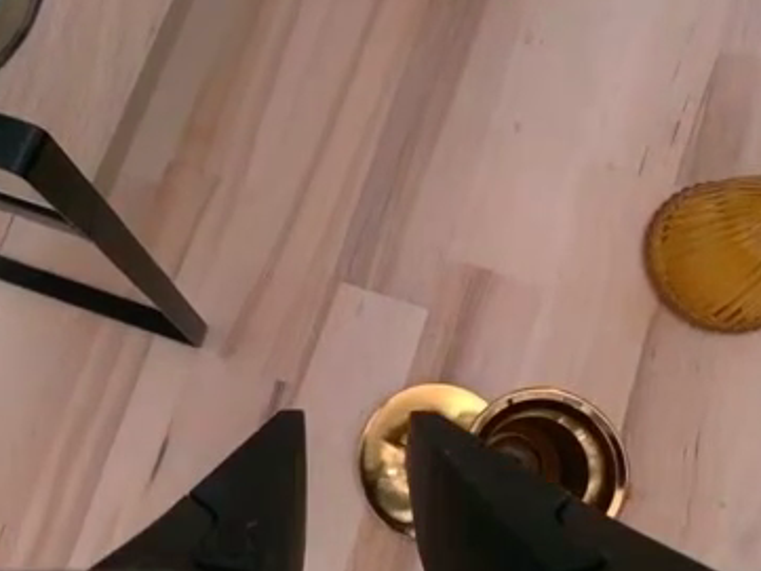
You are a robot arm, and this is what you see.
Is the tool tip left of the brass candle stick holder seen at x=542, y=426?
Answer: yep
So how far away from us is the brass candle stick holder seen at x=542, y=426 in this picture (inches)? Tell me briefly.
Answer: Roughly 5.6in.
